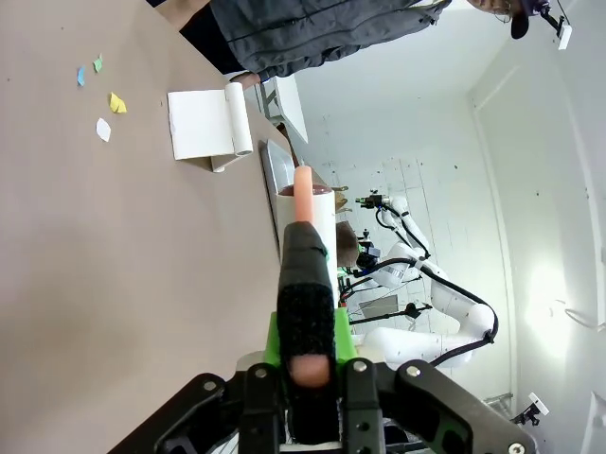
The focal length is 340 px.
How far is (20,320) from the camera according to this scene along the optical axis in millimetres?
171

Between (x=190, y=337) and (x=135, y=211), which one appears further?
(x=190, y=337)

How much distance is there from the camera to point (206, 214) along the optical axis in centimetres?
50.1

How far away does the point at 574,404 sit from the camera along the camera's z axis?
2.118m

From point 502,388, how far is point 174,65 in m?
4.820

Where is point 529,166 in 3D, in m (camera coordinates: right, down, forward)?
(2.064, -0.731, 2.698)

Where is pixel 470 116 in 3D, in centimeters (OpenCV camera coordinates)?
(201.7, -161.1, 377.8)

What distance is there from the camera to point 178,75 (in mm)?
465

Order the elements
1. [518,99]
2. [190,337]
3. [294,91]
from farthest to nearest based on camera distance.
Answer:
1. [518,99]
2. [294,91]
3. [190,337]

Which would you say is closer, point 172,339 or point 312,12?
point 172,339

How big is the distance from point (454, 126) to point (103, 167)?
4.328 m

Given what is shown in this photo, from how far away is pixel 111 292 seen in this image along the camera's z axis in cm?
27.6

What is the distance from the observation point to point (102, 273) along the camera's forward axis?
269mm

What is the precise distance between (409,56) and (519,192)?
176.5 cm

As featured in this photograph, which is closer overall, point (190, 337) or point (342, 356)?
point (342, 356)

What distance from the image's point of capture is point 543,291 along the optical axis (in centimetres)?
276.2

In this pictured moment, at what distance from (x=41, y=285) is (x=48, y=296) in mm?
11

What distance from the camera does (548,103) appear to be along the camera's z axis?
208.1 centimetres

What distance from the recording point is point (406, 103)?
13.046 feet

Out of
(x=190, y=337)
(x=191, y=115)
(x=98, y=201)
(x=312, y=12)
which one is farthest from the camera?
(x=312, y=12)

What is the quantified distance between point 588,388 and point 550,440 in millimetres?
1054

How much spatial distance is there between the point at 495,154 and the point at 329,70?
2.088 meters

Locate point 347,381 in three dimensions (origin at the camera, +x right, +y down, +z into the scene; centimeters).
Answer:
(1.2, 4.3, 10.0)
